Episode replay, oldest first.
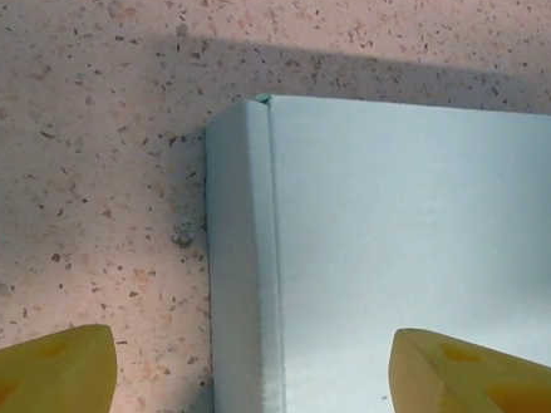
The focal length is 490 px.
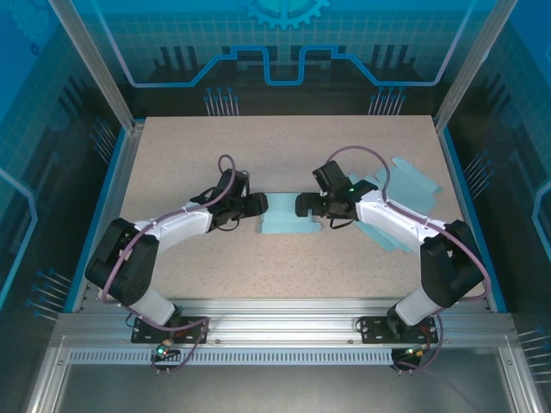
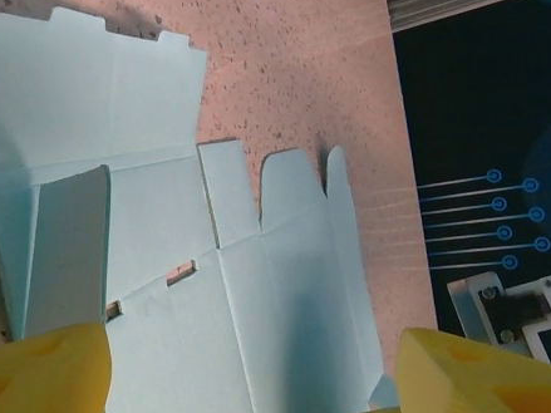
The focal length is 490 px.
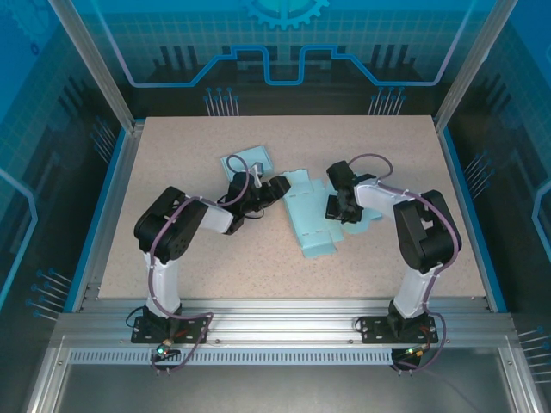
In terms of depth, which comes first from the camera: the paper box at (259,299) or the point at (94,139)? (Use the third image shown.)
It's the point at (94,139).
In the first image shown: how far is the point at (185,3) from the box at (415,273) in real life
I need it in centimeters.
About 12.0 centimeters, straight-line.
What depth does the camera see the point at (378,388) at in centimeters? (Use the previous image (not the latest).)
Roughly 37.4 centimeters.
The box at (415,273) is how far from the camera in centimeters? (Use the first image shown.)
15.5 centimeters from the camera.
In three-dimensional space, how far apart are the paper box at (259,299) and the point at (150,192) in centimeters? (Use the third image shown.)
About 8.7 centimeters apart.
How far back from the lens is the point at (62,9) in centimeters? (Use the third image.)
14.8 centimeters from the camera.
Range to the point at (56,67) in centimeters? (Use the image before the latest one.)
Its depth is about 14.4 centimeters.
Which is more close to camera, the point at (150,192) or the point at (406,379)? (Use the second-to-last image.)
That would be the point at (406,379).
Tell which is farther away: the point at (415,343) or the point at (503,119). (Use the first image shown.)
The point at (503,119) is the farther one.
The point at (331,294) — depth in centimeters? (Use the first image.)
I'd estimate 14.0 centimeters.
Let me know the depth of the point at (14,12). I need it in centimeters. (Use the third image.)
Looks like 13.3 centimeters.
